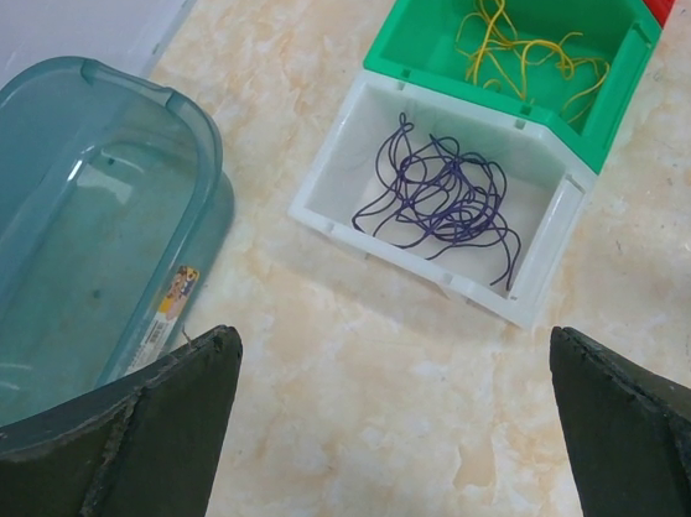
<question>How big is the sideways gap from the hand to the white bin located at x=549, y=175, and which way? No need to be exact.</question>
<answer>111 millimetres to the right.</answer>
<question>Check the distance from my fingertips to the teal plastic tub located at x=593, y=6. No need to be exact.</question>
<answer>347 millimetres.</answer>
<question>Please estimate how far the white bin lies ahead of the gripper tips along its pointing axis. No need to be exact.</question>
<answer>217 millimetres.</answer>
